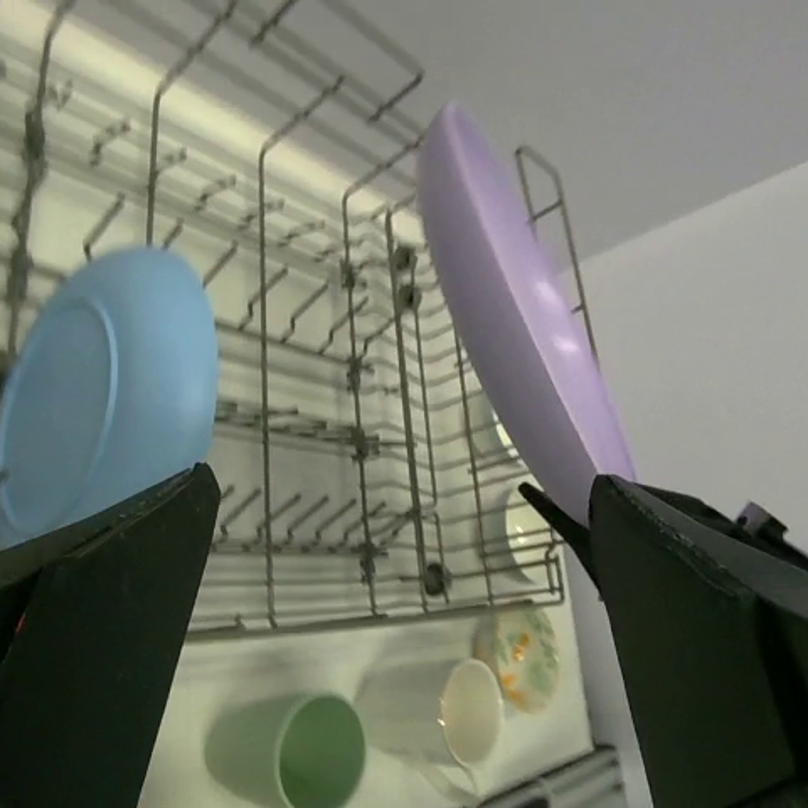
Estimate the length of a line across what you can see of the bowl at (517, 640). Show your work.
True size ≈ 11.1 cm
Edges: (511, 612), (524, 712)
Size in the image = √((524 − 511)² + (712 − 612)²) = 101 px
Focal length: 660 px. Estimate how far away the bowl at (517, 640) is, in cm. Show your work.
Depth = focal length × true size ÷ size in the image = 660 × 11.1 ÷ 101 = 72.5 cm
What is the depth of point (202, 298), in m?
0.316
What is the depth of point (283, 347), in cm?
62.4
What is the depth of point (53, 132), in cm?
50.4
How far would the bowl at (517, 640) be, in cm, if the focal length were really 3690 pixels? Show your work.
Depth = focal length × true size ÷ size in the image = 3690 × 11.1 ÷ 101 = 405.5 cm
